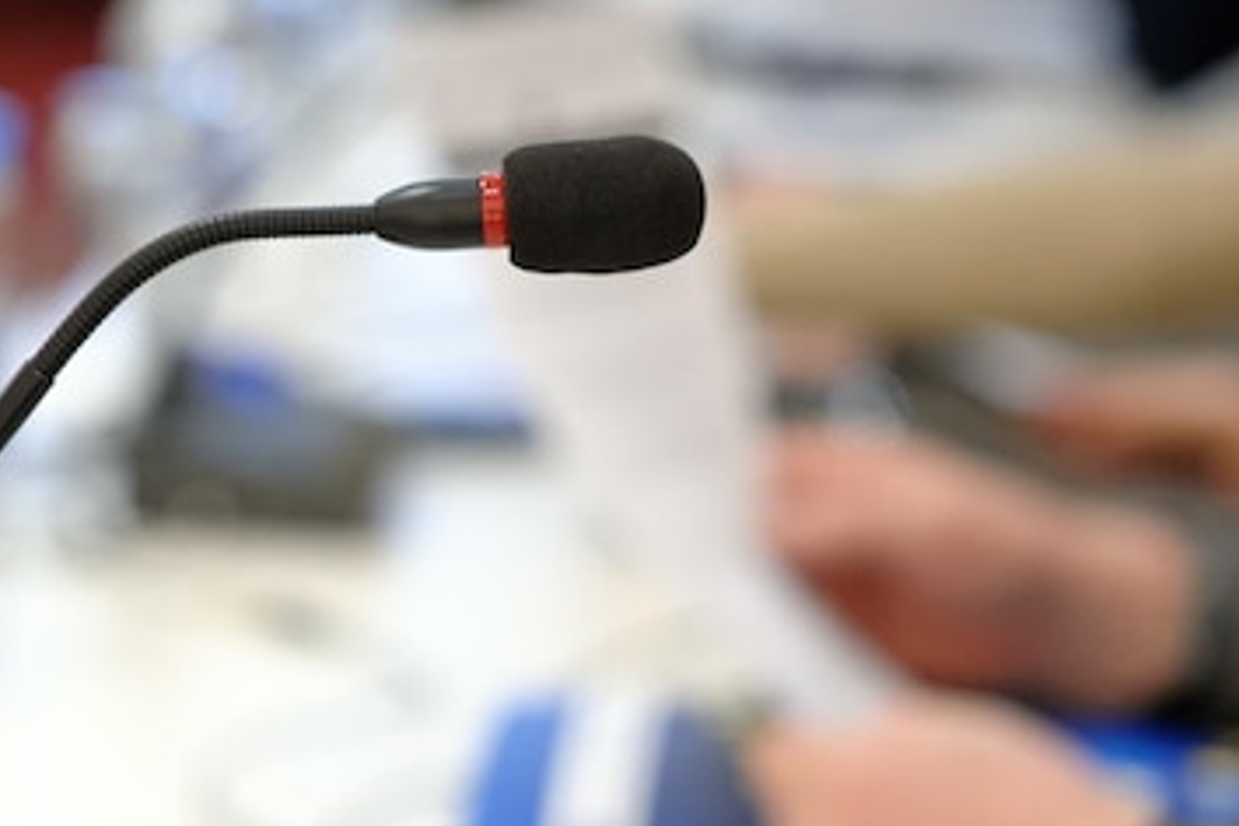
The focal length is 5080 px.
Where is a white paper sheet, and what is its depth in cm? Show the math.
Position in the image: (684, 460)
Edges: (579, 278), (831, 719)
Size in the image = √((831 − 579)² + (719 − 278)²) = 508 px
True size ≈ 15.1 cm
Distance from the camera = focal length × true size / size in the image = 5080 × 15.1 / 508 = 151.0 cm
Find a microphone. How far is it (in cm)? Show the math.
Position in the image: (561, 208)
Edges: (376, 222), (705, 201)
Size in the image = √((705 − 376)² + (222 − 201)²) = 330 px
True size ≈ 6.4 cm
Distance from the camera = focal length × true size / size in the image = 5080 × 6.4 / 330 = 98.5 cm
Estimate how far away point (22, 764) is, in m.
1.546
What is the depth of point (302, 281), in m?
2.153
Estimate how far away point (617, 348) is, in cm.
150.3
